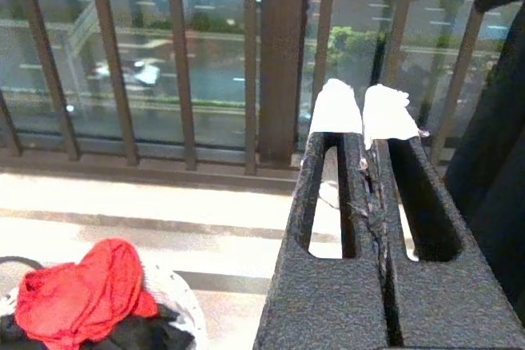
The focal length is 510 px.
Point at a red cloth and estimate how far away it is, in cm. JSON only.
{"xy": [77, 296], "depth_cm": 83.4}
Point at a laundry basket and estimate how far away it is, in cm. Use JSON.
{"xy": [165, 284], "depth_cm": 90.5}
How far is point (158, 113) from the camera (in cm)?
113.9
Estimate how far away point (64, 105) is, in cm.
113.5
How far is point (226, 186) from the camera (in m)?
1.164
